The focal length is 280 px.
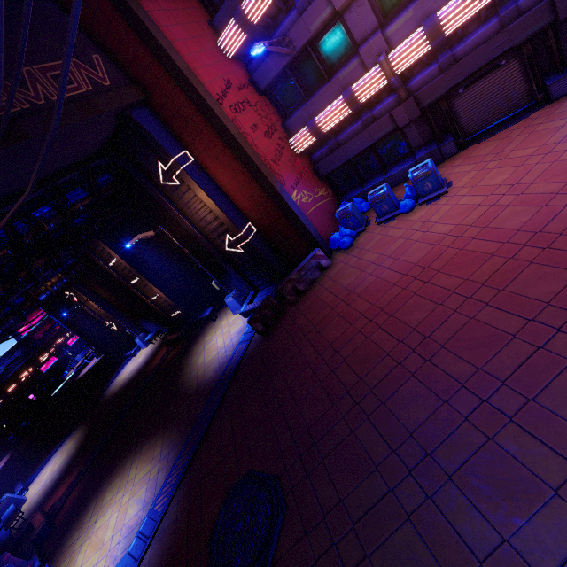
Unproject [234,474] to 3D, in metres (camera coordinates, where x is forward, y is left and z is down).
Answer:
(7.39, 1.28, 4.98)

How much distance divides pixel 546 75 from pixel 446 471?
43.5ft

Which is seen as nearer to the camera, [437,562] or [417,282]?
[437,562]

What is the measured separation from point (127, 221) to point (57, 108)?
15924mm

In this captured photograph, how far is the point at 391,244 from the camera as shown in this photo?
10.3 m

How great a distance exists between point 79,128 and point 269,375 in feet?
32.1

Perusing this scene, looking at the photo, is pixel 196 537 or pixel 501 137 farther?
pixel 501 137

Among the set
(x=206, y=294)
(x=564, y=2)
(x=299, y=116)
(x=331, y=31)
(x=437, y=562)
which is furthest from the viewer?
(x=206, y=294)

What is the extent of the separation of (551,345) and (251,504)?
668cm

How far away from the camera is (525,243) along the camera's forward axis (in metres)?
6.55

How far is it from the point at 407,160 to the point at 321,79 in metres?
5.18

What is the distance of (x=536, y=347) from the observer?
4.91 m

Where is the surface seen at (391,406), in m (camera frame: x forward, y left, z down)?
(5.90, -2.24, 2.55)

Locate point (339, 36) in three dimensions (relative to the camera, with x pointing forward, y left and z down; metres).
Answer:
(11.09, -2.20, -9.66)

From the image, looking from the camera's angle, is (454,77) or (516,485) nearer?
(516,485)

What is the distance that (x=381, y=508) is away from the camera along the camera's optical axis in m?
4.73

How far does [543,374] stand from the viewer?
4582mm

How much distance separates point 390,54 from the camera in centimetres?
1015

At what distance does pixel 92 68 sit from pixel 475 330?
13.5 metres

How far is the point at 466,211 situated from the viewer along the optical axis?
8.78 metres

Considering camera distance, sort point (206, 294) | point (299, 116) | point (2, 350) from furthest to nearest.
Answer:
1. point (2, 350)
2. point (206, 294)
3. point (299, 116)

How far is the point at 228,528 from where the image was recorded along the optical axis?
20.5 feet

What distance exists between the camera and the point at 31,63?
8086 mm
